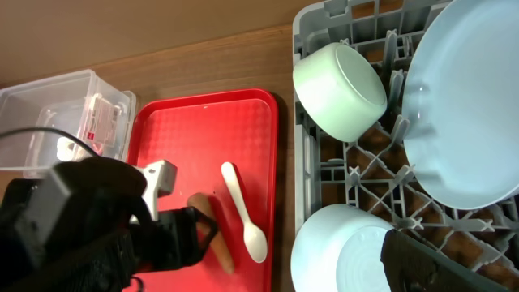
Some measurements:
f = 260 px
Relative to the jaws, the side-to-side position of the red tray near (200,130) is 4.0 in to the left.
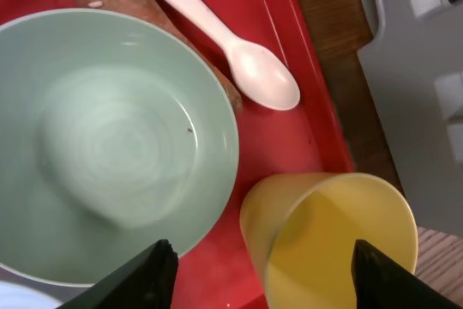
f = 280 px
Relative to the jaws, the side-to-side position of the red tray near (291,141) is 0.8 in to the right.
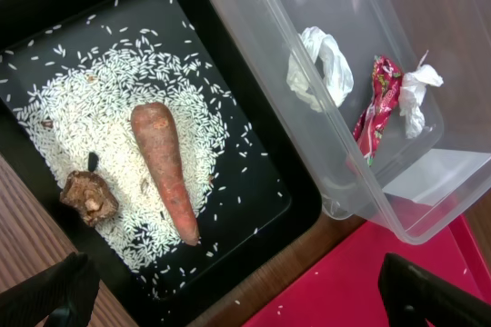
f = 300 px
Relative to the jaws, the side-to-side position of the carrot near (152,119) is 2.6 in to the left.
